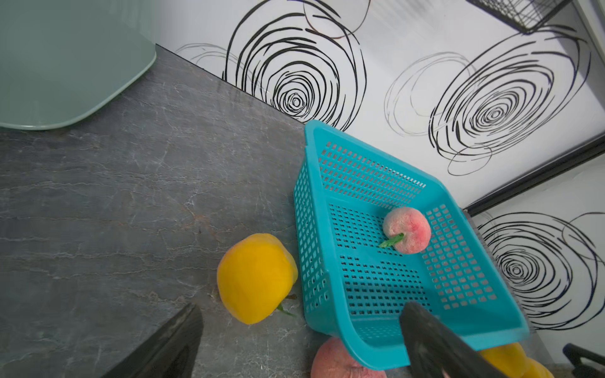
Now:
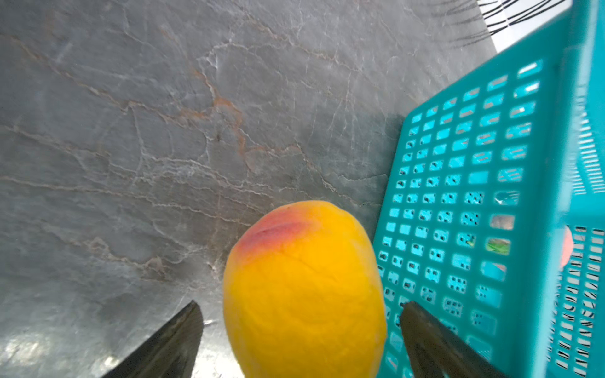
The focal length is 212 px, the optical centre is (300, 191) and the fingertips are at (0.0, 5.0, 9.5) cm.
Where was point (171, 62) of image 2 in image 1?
[173, 209]
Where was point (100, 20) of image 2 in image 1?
[144, 203]
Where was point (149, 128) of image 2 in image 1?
[168, 237]
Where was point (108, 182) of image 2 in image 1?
[154, 264]
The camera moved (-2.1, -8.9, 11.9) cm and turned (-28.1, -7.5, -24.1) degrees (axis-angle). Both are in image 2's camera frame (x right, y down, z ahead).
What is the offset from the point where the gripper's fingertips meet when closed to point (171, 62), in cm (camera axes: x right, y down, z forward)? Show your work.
In image 1: (173, 209)
Lens distortion: small
Corrected for the turn = (173, 209) rotated by (28.1, 7.5, 24.1) degrees = (220, 51)
Shift in x = 220 − 171 = 49 px
Pixels from centre = 220 − 300 = -80 px
Depth = (focal length × move right − pixels from centre × move ahead) ÷ shift = (212 × (-2.1) − (-80) × 11.9) ÷ 49 = (-445.2 − (-952)) ÷ 49 = 506.8 ÷ 49 = 10.3 cm
Right of the camera ≈ -6.3 cm
Down from the camera ≈ -5.9 cm
From the fingertips = (right, down, depth) − fingertips = (-6.3, -5.9, 10.3) − (0.0, 5.0, 9.5) = (-6.3, -10.9, 0.8) cm
Between the fingers? no
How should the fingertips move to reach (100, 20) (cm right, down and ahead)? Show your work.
In image 1: (144, 203)
Lens distortion: small
Corrected for the turn = (144, 203) rotated by (28.1, 7.5, 24.1) degrees = (192, 31)
Shift in x = 192 − 100 = 92 px
Pixels from centre = 192 − 300 = -108 px
Depth = (focal length × move right − pixels from centre × move ahead) ÷ shift = (212 × (-2.1) − (-108) × 11.9) ÷ 92 = (-445.2 − (-1285.2)) ÷ 92 = 840 ÷ 92 = 9.1 cm
Right of the camera ≈ -8.6 cm
Down from the camera ≈ -6.9 cm
From the fingertips = (right, down, depth) − fingertips = (-8.6, -6.9, 9.1) − (0.0, 5.0, 9.5) = (-8.6, -11.9, -0.4) cm
Between the fingers? no
